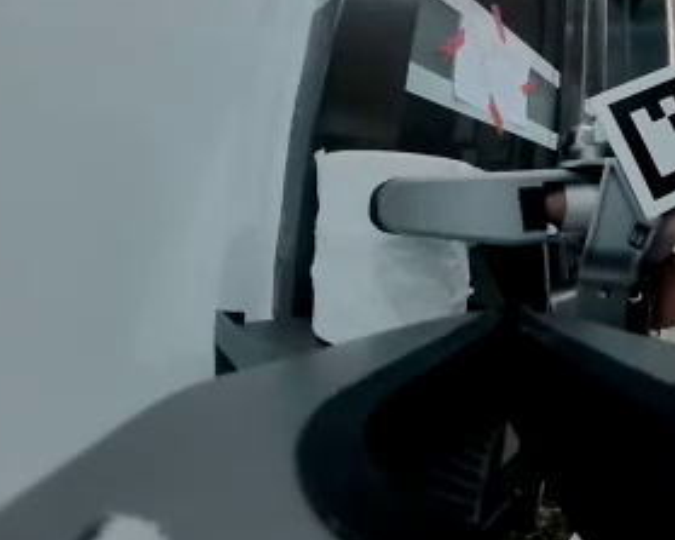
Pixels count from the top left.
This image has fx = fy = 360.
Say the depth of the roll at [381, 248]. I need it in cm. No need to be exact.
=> 19 centimetres
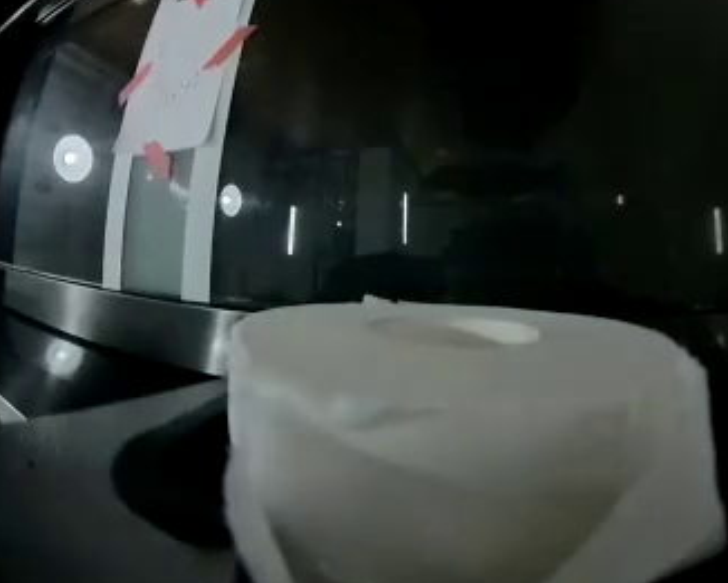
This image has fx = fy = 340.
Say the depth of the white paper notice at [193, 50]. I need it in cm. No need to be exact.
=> 46 centimetres
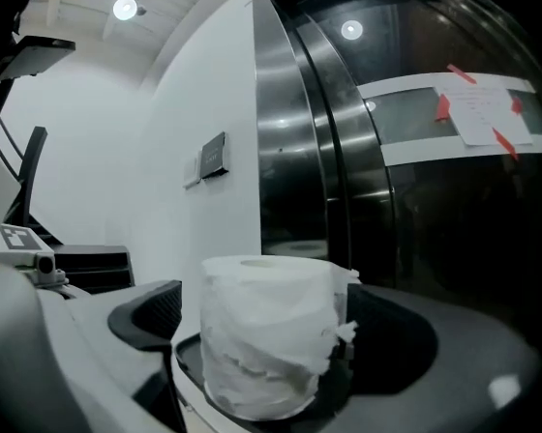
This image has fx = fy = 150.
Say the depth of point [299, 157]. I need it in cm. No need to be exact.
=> 14 centimetres
